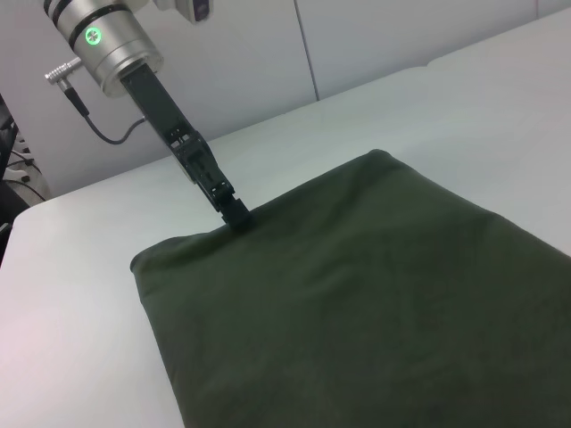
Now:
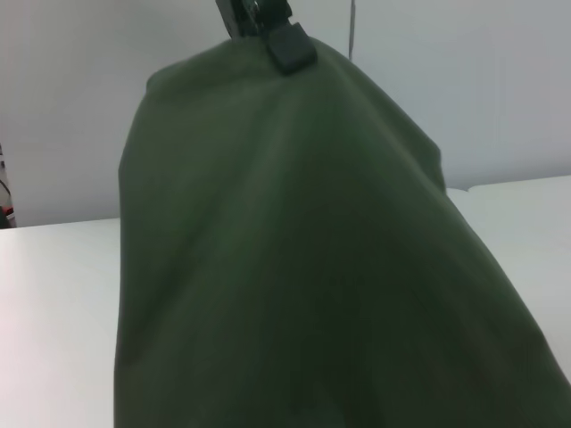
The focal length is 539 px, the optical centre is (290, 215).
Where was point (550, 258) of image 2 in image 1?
[492, 96]
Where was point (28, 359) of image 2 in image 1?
[93, 270]
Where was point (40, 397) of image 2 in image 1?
[110, 286]
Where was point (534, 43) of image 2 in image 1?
out of view
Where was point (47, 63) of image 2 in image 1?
[36, 53]
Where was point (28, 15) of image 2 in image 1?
[8, 17]
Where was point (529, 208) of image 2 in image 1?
[479, 64]
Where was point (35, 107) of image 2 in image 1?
[38, 93]
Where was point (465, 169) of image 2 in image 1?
[421, 48]
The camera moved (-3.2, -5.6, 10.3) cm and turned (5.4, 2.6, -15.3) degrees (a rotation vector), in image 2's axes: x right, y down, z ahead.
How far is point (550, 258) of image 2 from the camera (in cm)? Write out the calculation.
Match in image 1: (492, 96)
Lens distortion: small
Without the rotation = (492, 96) rotated by (-5.4, -2.6, 15.3) degrees = (479, 202)
Parallax in x = 479 - 550 = -71 px
Pixels from centre = 479 - 290 = 189 px
Depth = (focal length × move right - pixels from centre × move ahead) / parallax = (539 × (-3.2) - 189 × 10.3) / (-71) = (-1724.8 - 1946.7) / (-71) = -3671.5 / (-71) = 51.7 cm
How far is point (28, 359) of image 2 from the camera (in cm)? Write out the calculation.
Match in image 1: (93, 270)
Lens distortion: small
Without the rotation = (93, 270) rotated by (-5.4, -2.6, 15.3) degrees = (48, 264)
Parallax in y = 264 - 359 = -95 px
Pixels from centre = 264 - 215 = 49 px
Depth = (focal length × move down - pixels from centre × move ahead) / parallax = (539 × (-5.6) - 49 × 10.3) / (-95) = (-3018.4 - 504.7) / (-95) = -3523.1 / (-95) = 37.1 cm
